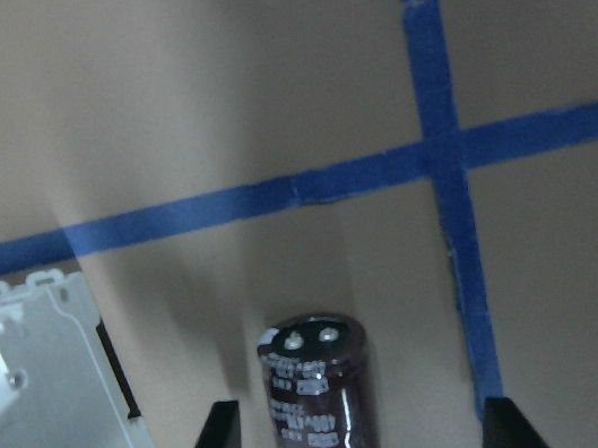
1. Operator question: is the white breaker on the right of the gripper? Answer yes or no.
no
2. How far off are the gripper fingertips from the capacitor? Tell me briefly.
Distance from the fingertips to the capacitor: 32 mm.
